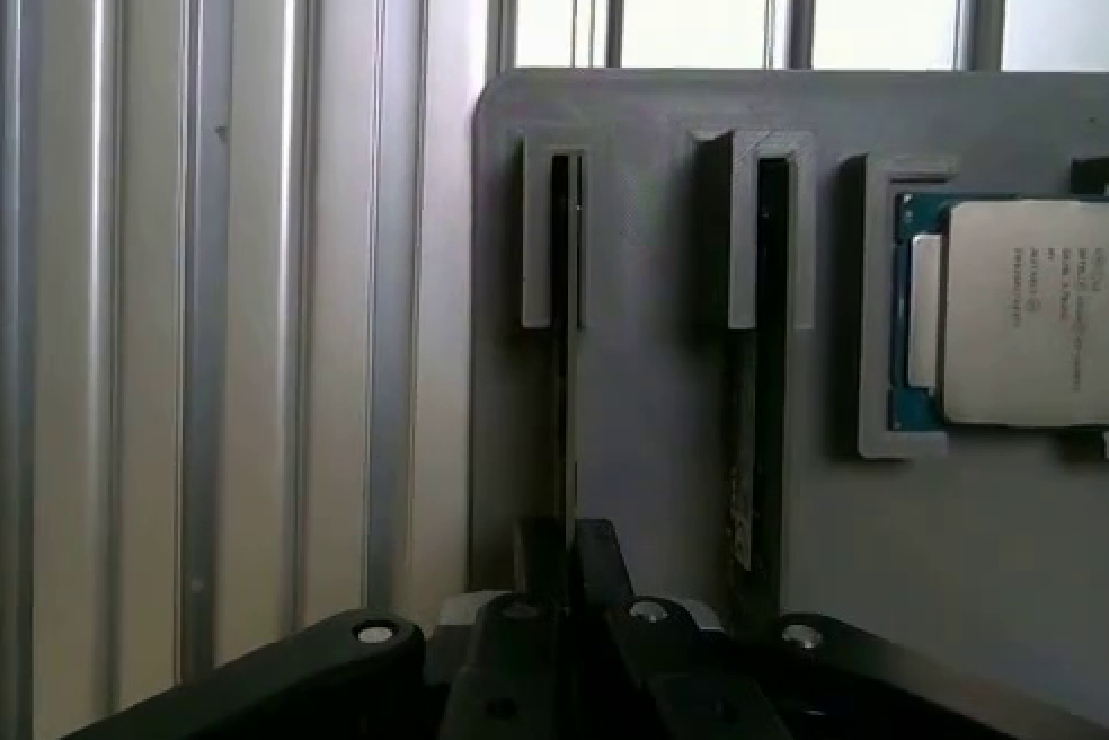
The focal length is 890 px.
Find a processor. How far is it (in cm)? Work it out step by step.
Position in the image: (1035, 310)
Opposite edges: (1032, 426), (1034, 198)
Size in pixels = √((1034 - 1032)² + (426 - 198)²) = 228 px
Real size ≈ 4.2 cm
Distance = focal length × real size / size in pixels = 890 × 4.2 / 228 = 16.4 cm
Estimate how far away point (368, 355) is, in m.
0.186
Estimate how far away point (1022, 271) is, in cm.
16.2
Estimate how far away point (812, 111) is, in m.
0.176
